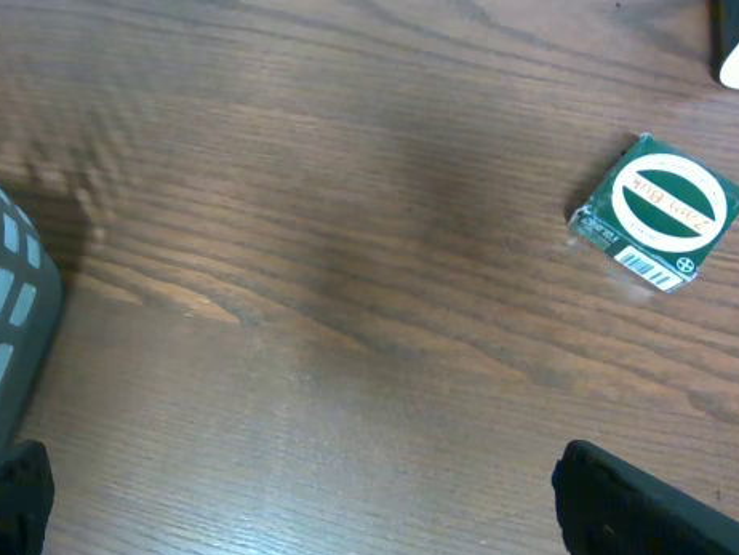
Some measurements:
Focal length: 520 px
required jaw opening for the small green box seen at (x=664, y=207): 6 centimetres
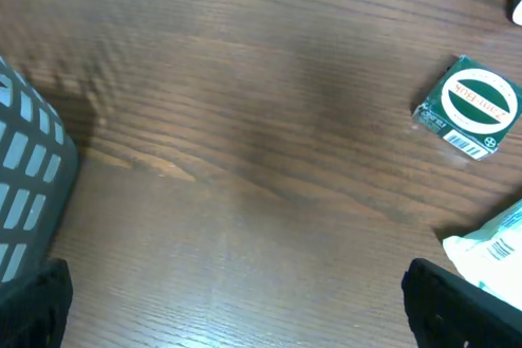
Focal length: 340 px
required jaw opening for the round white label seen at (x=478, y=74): 6 centimetres
